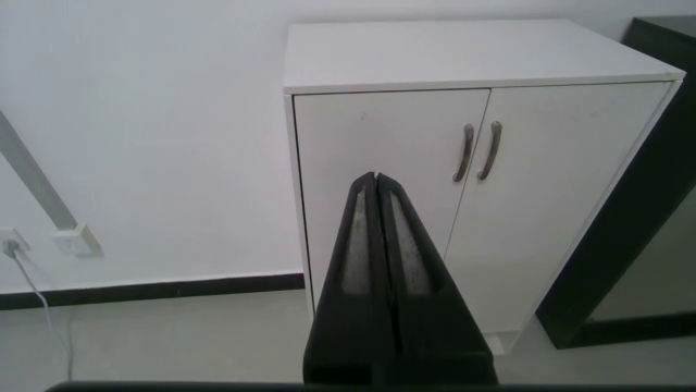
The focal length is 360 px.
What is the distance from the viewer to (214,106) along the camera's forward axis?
24.95 inches

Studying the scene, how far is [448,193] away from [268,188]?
41.8 centimetres

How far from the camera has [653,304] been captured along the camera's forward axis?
2.554ft

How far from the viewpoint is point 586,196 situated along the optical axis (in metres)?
0.520

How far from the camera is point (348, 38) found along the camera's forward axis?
18.93 inches

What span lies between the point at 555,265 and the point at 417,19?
48.2 cm

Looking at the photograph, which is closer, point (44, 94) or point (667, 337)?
point (44, 94)

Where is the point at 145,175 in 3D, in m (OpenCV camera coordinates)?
(-0.399, -0.048, 0.714)

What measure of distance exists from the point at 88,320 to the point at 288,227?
0.590 metres

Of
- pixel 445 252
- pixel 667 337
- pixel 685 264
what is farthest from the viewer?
pixel 667 337

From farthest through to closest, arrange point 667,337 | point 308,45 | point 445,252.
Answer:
point 667,337 > point 445,252 > point 308,45

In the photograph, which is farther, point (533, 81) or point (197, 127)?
point (197, 127)

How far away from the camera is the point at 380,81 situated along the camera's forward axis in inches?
14.39

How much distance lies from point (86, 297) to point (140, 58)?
70.0 centimetres

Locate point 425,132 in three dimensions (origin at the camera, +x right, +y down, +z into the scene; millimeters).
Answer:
(93, -77, 409)

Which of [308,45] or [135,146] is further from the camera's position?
[135,146]

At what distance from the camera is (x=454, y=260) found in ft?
1.911

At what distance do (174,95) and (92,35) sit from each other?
13.5cm

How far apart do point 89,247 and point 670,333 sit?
4.726ft

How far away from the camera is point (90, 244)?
804 mm

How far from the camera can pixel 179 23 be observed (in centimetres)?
54.4

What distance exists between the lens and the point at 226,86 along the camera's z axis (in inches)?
24.18

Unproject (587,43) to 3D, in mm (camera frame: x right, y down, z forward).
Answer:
(335, -215, 485)
